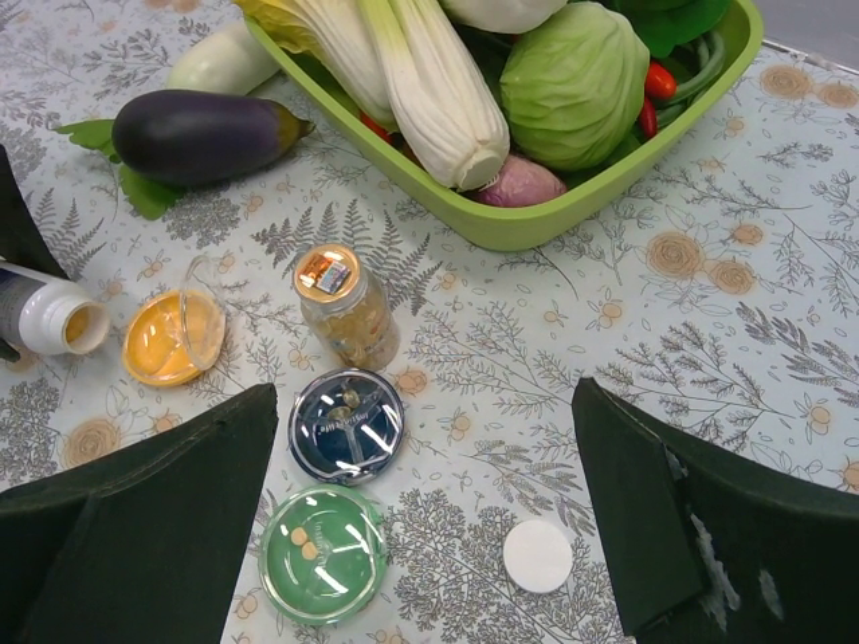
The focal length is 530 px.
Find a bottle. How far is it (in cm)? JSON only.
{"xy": [48, 315], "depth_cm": 32.2}
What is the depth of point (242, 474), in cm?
12.1
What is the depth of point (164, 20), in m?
0.565
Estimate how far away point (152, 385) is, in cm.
37.7
